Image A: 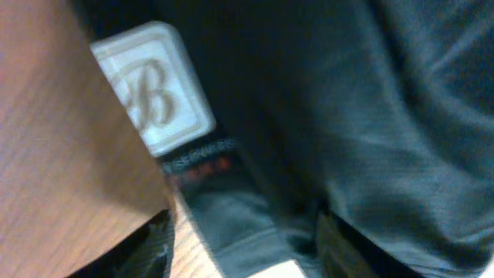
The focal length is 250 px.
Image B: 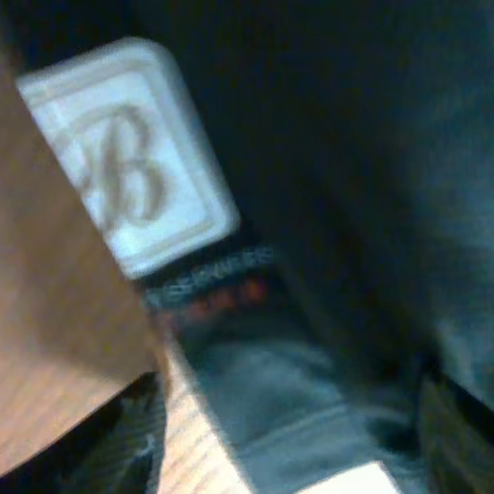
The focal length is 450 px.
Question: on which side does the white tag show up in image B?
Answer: Left.

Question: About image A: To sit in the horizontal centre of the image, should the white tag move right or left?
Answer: Right.

